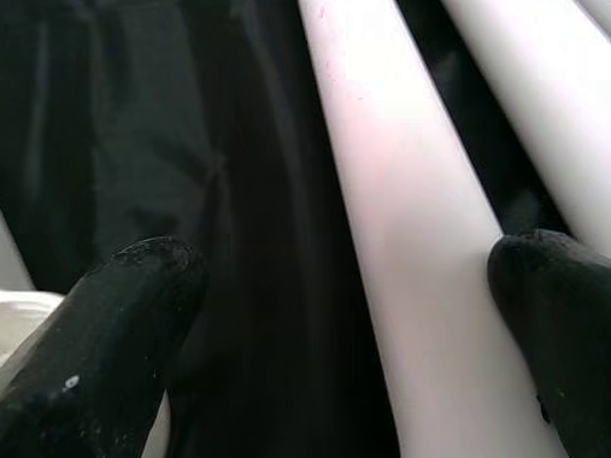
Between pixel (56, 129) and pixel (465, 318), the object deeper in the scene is pixel (56, 129).
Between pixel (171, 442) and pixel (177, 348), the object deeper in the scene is pixel (171, 442).
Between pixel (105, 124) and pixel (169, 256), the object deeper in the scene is pixel (105, 124).
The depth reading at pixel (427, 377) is 9.6 cm.
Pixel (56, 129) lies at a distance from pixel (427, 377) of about 15.6 cm.
